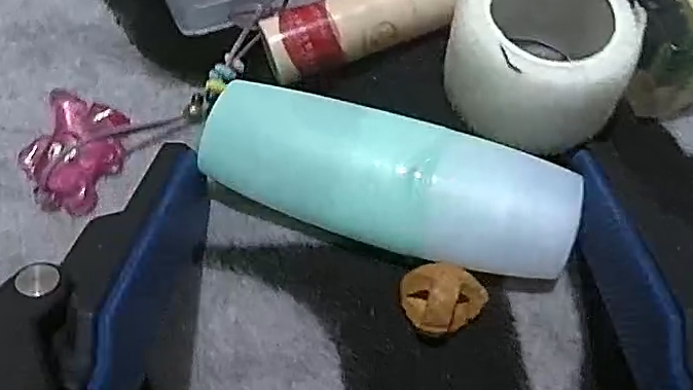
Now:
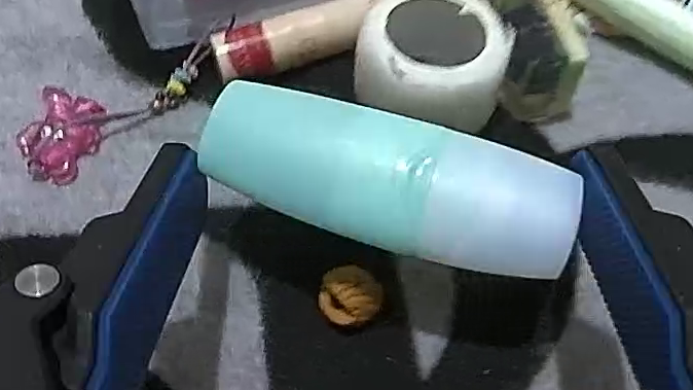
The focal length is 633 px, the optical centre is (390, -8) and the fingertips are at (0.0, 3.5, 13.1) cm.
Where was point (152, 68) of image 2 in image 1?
[186, 63]
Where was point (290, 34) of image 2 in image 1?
[363, 15]
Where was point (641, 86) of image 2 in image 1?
out of view
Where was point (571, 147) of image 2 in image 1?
out of view
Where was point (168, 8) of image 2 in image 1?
out of view
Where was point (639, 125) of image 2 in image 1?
out of view
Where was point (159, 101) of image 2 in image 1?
[197, 105]
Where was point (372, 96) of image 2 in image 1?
[474, 97]
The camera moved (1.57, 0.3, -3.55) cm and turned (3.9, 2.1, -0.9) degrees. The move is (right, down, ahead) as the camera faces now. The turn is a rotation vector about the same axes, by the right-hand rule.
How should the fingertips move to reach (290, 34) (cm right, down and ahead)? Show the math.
In image 1: (363, 15)
Lens distortion: small
With the camera's turn undone = (363, 15) rotated by (-3.9, -2.1, 0.9) degrees = (339, 58)
Shift in x = 339 - 290 = 49 px
Pixels from centre = 339 - 390 = -51 px
Depth = (focal length * move right - pixels from centre * move ahead) / shift = (633 * 1.57 - (-51) * (-3.55)) / 49 = (993.81 - 181.05) / 49 = 812.76 / 49 = 16.6 cm
Right of the camera = (x - centre x) * depth / focal length = (290 - 390) * 16.6 / 633 = -2.6 cm
Down from the camera = (y - centre y) * depth / focal length = (34 - (-8)) * 16.6 / 633 = 1.1 cm
From the fingertips = (right, down, depth) - fingertips = (-2.6, 1.1, 16.6) - (0.0, 3.5, 13.1) = (-2.6, -2.4, 3.5) cm
Between the fingers? no
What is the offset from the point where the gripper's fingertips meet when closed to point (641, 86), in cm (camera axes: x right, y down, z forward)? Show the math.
In image 1: out of view, so can't triangulate
Depth by eye: about 18.0 cm
Right of the camera: about 7.6 cm
Down from the camera: about 2.9 cm
From the fingertips = (right, down, depth) - fingertips = (7.6, 2.9, 18.0) - (0.0, 3.5, 13.1) = (7.6, -0.6, 4.9) cm
Between the fingers? no
